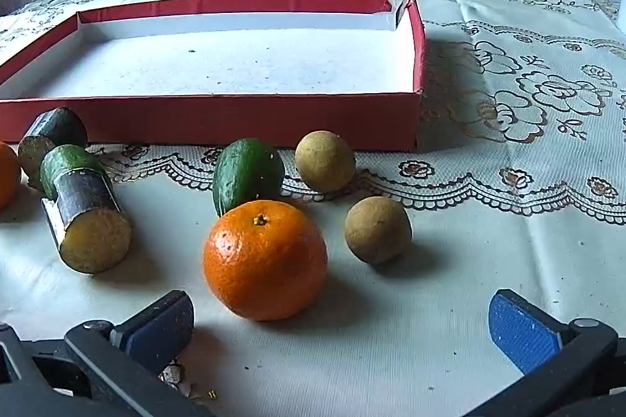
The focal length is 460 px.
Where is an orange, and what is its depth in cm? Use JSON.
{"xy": [262, 251], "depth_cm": 14.5}
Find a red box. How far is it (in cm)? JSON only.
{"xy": [320, 46], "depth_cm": 35.8}
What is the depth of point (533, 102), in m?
0.295
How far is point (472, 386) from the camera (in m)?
0.138
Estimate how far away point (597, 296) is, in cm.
16.6
